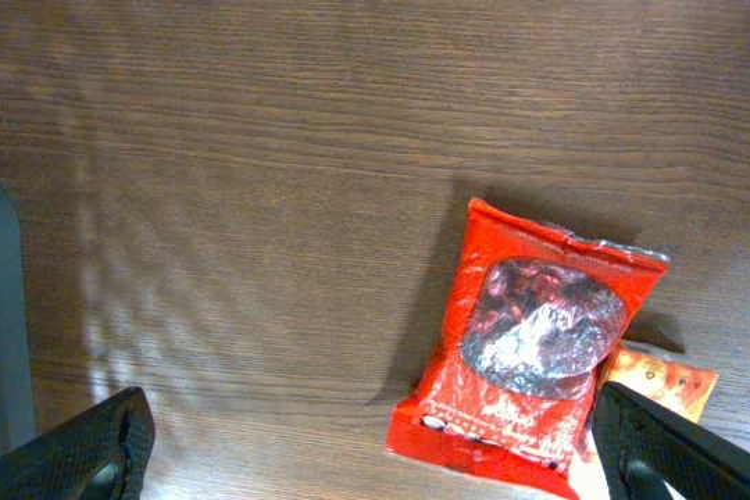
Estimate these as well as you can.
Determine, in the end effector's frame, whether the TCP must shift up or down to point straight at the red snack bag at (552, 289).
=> down
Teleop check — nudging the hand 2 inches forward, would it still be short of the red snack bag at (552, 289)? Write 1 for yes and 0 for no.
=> 1
